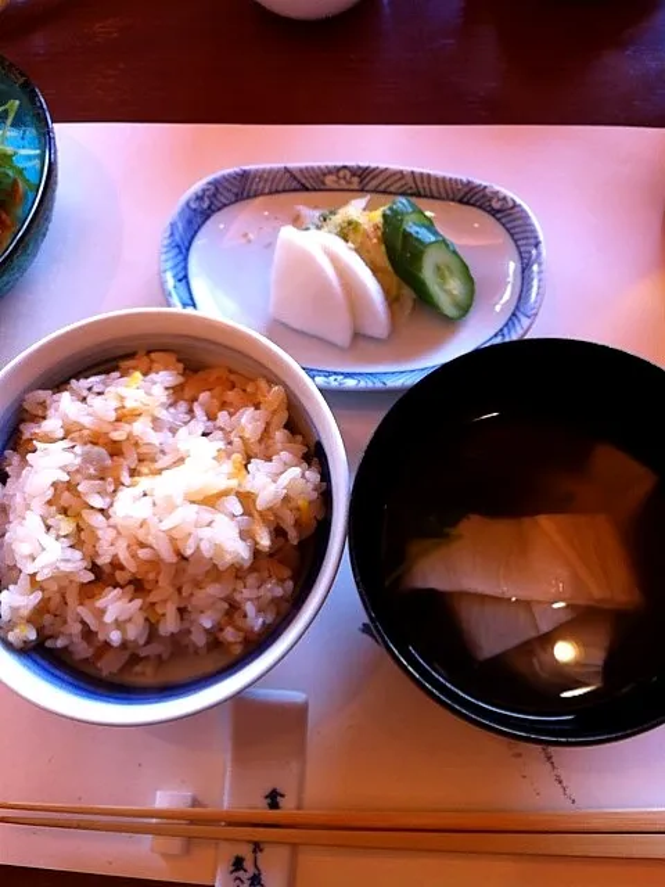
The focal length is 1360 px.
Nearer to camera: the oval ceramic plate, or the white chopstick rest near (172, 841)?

the white chopstick rest

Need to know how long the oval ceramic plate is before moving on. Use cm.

around 15.9 centimetres

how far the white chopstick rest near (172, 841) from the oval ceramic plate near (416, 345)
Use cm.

around 21.7 centimetres

